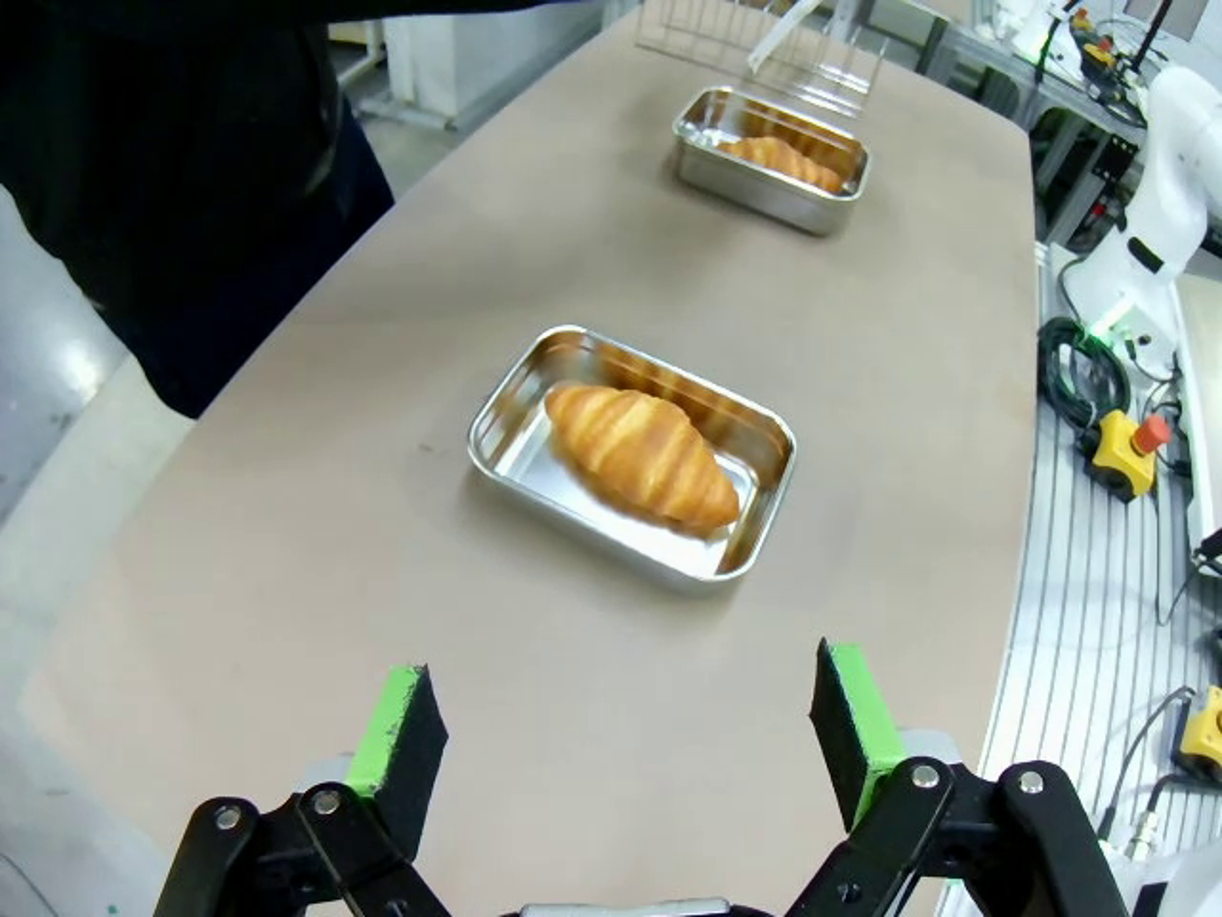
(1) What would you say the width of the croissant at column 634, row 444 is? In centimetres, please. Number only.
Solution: 7.2
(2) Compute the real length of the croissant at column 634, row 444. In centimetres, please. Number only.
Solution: 13.0
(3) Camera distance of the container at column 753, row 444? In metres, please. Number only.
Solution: 0.471
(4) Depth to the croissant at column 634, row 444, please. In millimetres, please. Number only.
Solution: 435
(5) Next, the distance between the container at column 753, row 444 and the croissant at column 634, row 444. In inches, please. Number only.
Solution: 3.5
